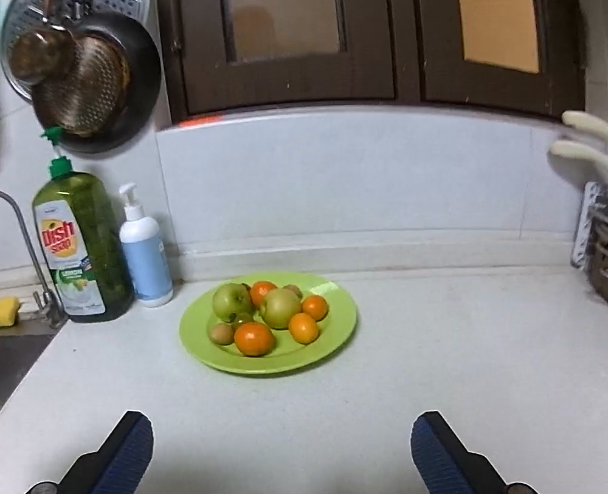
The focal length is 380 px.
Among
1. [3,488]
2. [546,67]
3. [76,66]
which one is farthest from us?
[546,67]

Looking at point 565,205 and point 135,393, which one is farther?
point 565,205

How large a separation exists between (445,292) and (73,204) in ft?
1.767

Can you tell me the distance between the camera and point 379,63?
21.67 inches

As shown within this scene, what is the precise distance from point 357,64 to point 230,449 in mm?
562

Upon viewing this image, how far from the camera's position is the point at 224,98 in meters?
0.570

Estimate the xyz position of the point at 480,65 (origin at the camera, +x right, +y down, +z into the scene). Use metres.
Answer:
(0.302, -0.324, 0.541)

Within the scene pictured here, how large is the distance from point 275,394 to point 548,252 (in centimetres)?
55.1

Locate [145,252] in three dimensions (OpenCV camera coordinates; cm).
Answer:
(-22.2, 0.3, 49.6)

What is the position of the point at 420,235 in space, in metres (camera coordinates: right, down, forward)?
(0.188, -0.023, 0.589)

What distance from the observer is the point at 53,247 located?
447 mm

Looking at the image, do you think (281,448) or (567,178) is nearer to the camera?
(281,448)

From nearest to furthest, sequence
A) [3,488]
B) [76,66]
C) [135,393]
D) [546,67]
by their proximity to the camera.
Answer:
[3,488] < [135,393] < [76,66] < [546,67]

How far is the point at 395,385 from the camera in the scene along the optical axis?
1.173 feet

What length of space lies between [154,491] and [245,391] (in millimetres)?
143

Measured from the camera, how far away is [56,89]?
17.17 inches

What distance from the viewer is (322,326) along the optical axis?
0.446 m

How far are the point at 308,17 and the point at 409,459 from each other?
24.53 inches

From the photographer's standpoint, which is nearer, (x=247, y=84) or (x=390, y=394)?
(x=390, y=394)

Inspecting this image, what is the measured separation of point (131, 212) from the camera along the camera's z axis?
48.7 centimetres

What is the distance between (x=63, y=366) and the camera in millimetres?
406

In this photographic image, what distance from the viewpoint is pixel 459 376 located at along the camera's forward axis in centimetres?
36.1

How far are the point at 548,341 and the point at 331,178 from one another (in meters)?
0.383
